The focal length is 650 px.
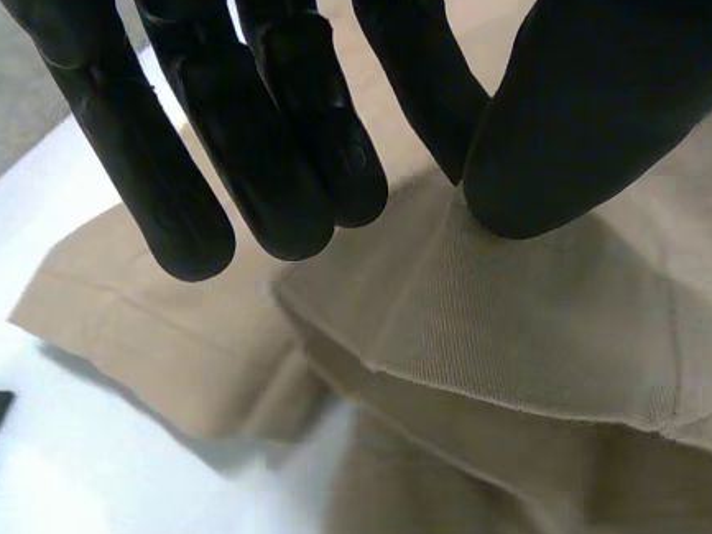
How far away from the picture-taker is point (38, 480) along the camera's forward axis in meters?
0.288

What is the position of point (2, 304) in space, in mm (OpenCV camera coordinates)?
(-235, 25, 430)

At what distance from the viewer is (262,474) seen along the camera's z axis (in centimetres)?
23.4

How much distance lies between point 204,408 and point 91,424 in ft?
0.245

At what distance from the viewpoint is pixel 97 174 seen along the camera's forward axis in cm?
50.8

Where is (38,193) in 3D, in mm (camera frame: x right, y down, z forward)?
(-271, -63, 550)

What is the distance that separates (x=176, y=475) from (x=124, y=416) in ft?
0.175

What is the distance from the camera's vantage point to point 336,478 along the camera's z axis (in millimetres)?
217

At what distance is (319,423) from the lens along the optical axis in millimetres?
238

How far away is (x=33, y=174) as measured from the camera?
597mm

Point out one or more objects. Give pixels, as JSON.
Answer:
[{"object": "tan cloth", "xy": [525, 322]}]

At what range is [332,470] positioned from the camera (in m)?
0.220

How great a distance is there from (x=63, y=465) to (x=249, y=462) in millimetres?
104

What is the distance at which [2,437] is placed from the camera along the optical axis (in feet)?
1.059
